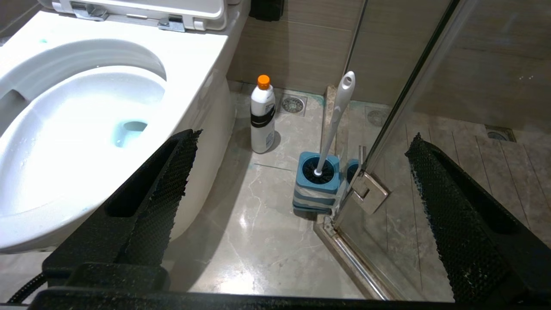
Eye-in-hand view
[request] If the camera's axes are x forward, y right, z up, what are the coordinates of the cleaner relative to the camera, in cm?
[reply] (76.4, -4.4, 10.3)
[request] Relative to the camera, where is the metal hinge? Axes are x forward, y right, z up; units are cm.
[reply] (48.2, 16.0, -7.0)
